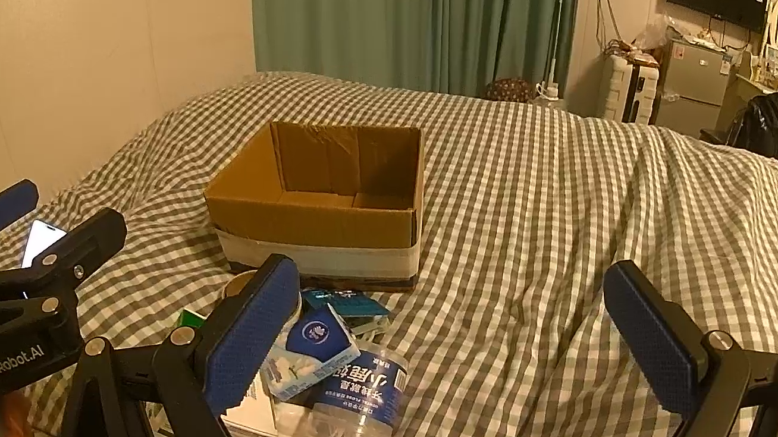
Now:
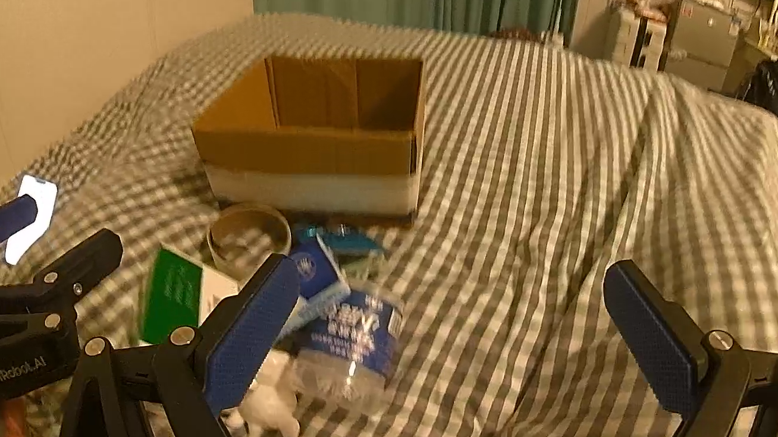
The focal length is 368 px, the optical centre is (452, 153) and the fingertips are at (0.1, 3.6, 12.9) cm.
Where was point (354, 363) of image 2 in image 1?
[364, 415]
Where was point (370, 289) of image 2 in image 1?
[376, 350]
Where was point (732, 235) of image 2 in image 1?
[712, 288]
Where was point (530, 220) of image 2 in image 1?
[523, 281]
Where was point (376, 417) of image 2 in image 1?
out of view
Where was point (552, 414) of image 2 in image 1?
out of view
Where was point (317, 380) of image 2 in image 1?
[330, 429]
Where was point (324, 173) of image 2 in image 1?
[331, 244]
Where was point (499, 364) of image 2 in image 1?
[495, 414]
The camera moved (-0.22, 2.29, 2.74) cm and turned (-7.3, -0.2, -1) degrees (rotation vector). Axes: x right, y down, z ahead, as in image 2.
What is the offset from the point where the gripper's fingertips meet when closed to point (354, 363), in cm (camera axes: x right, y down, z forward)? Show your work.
Match in image 1: (364, 415)
Lens distortion: too large to triangulate
Depth ≈ 18.8 cm
Right of the camera ≈ -5.9 cm
Down from the camera ≈ 12.5 cm
From the fingertips = (right, down, depth) - fingertips = (-5.9, 12.5, 18.8) - (0.1, 3.6, 12.9) = (-6.0, 8.9, 5.9) cm
Between the fingers? no
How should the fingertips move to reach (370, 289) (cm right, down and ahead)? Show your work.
Match in image 1: (376, 350)
Lens distortion: too large to triangulate
Depth ≈ 22.5 cm
Right of the camera ≈ -5.4 cm
Down from the camera ≈ 8.9 cm
From the fingertips = (right, down, depth) - fingertips = (-5.4, 8.9, 22.5) - (0.1, 3.6, 12.9) = (-5.5, 5.3, 9.6) cm
Between the fingers? no
